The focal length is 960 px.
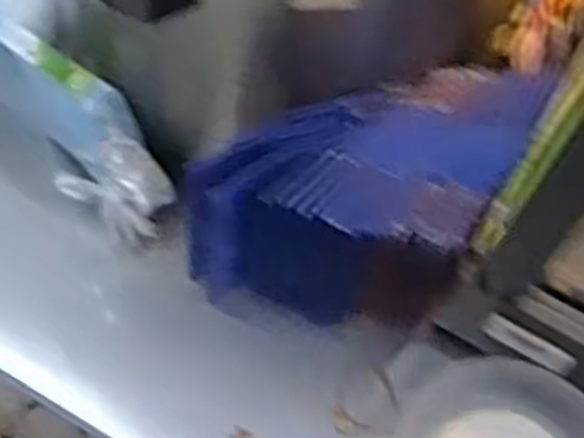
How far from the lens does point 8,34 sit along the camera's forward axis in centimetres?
70.1

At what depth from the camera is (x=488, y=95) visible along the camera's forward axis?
65.0 centimetres

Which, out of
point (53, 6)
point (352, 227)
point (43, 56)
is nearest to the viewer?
point (352, 227)

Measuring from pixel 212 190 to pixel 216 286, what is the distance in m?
0.13

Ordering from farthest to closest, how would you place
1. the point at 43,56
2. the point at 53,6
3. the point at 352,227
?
the point at 53,6, the point at 43,56, the point at 352,227

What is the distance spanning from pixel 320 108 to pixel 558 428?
29.4 cm

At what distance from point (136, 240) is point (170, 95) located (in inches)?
4.54

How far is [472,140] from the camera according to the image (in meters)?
0.63

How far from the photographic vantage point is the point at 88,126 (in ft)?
2.31

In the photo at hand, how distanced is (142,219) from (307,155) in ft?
0.58

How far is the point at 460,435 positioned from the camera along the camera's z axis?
0.68 meters

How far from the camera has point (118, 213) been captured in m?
0.74

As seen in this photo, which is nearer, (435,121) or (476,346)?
(435,121)

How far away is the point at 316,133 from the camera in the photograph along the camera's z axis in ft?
2.05

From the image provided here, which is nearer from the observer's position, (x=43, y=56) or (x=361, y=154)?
(x=361, y=154)

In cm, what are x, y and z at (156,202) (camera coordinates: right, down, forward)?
(-10.2, -1.3, 72.2)

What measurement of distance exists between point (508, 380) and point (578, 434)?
6.6 cm

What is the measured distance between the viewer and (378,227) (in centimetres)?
60.3

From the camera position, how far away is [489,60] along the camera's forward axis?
704mm

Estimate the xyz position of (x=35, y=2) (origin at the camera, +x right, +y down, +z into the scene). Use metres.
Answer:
(-0.218, -0.184, 0.813)

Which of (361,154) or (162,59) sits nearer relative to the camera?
(361,154)

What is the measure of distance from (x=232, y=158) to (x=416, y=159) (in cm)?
11.9

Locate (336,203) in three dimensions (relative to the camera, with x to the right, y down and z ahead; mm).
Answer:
(28, -10, 609)
